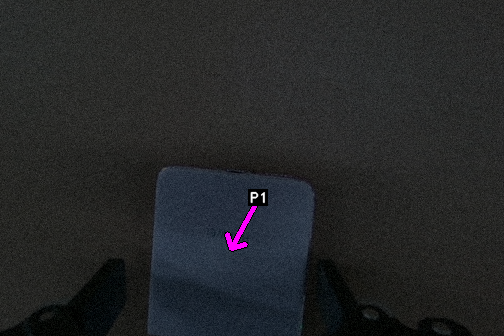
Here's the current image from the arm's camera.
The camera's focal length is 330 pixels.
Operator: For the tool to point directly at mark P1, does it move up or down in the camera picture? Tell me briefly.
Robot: Head up to aim at mark P1.
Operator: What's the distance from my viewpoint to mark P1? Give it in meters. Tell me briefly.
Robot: The camera is 0.148 m from mark P1.
